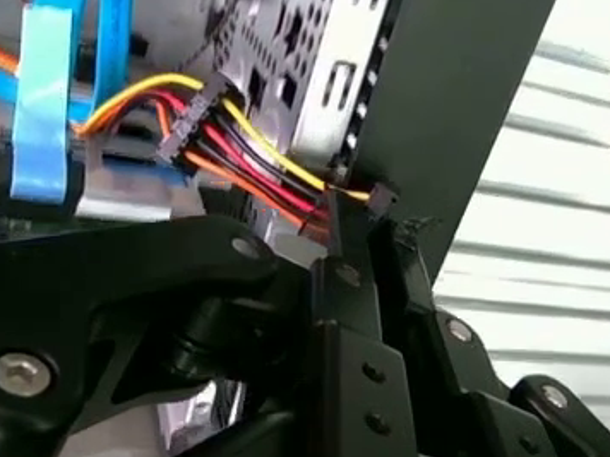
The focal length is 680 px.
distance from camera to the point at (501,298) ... 44 cm.
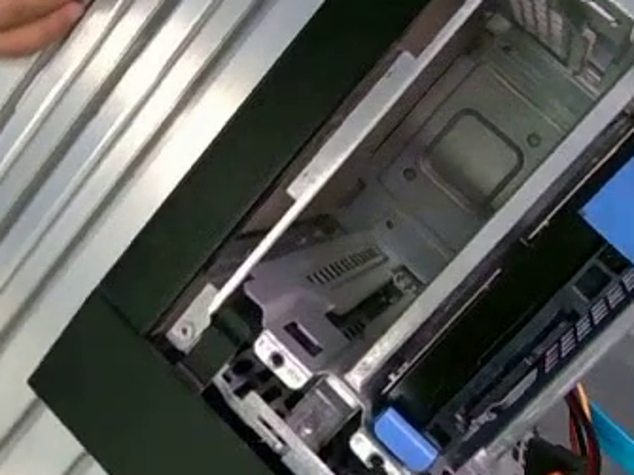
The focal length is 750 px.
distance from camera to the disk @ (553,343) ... 18 cm.
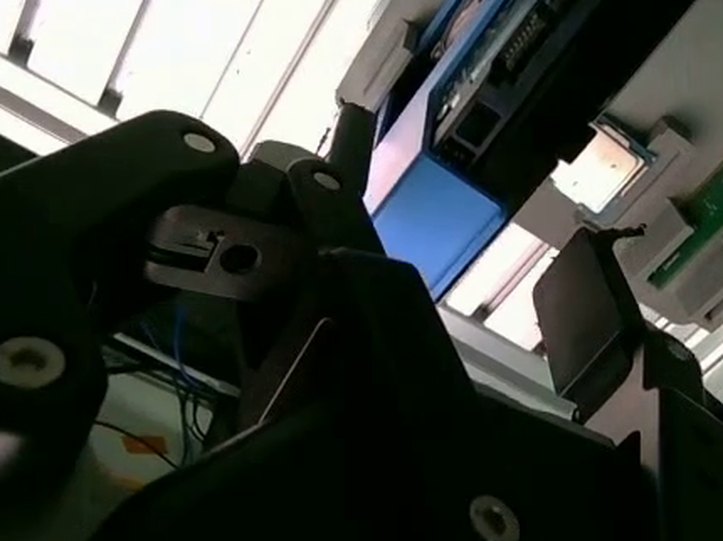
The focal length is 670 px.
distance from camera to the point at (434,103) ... 15 cm.
